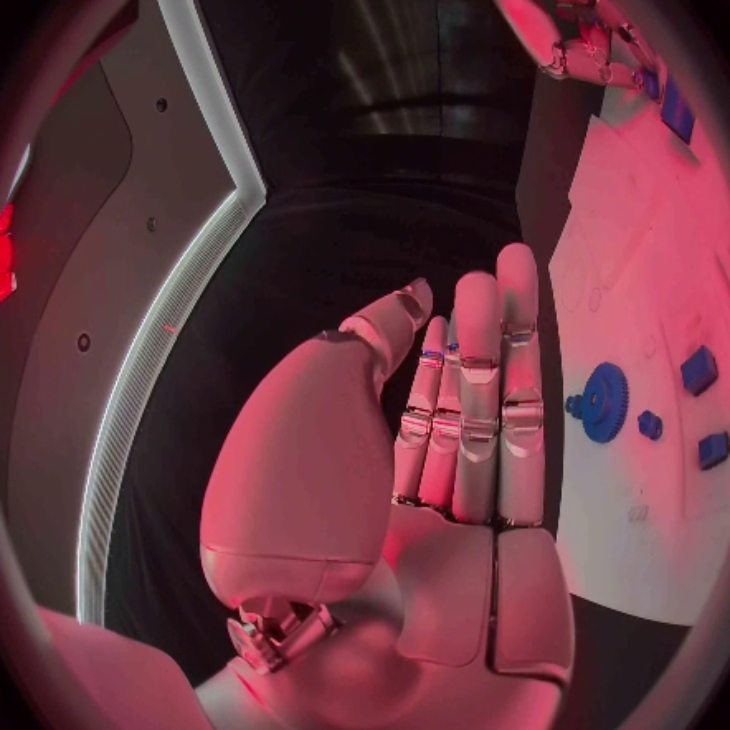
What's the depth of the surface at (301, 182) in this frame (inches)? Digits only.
60.4
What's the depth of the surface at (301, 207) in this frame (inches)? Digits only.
52.6
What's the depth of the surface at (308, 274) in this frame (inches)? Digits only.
38.7
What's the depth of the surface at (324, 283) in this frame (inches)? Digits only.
36.3
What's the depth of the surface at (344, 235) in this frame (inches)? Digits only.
40.8
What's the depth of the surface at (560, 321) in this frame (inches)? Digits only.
9.8
